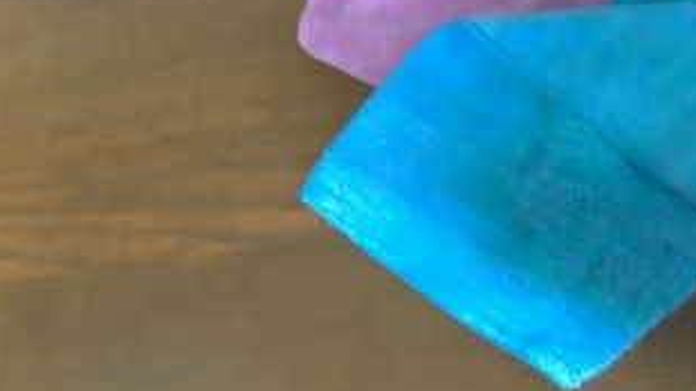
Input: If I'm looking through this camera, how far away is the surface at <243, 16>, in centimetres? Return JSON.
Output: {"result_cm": 46.1}
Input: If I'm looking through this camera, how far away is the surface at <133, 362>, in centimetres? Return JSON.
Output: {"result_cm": 37.1}
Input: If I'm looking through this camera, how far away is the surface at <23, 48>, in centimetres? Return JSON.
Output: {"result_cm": 45.9}
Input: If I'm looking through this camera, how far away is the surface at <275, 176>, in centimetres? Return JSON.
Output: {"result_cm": 41.4}
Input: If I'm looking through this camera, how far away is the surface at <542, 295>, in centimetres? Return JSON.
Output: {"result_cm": 37.1}
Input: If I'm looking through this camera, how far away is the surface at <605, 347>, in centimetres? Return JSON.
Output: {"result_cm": 36.4}
